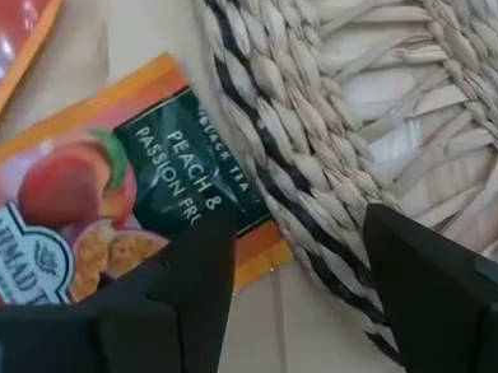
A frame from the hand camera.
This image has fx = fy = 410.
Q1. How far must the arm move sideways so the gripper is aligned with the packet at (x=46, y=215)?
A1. left by 63 mm

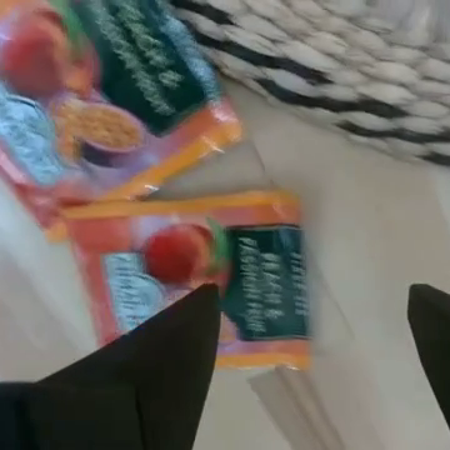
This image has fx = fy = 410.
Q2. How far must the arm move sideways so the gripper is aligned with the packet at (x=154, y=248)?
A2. left by 50 mm

